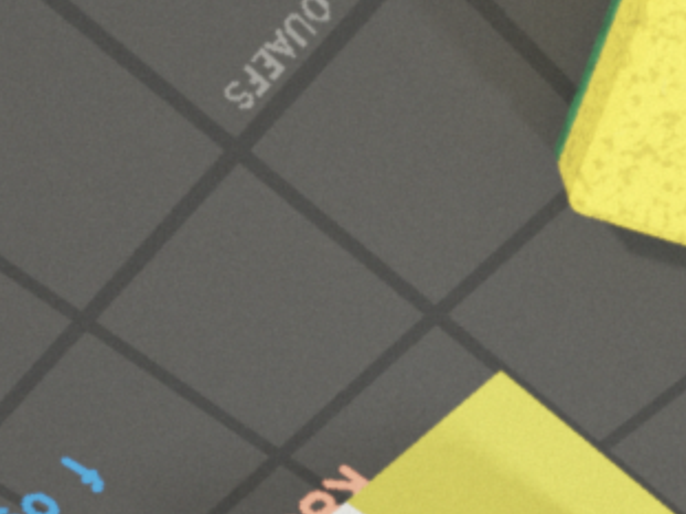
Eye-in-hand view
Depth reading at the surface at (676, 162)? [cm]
around 11.8 cm

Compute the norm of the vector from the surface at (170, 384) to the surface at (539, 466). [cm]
around 7.9 cm

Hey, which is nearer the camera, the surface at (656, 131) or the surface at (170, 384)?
the surface at (656, 131)

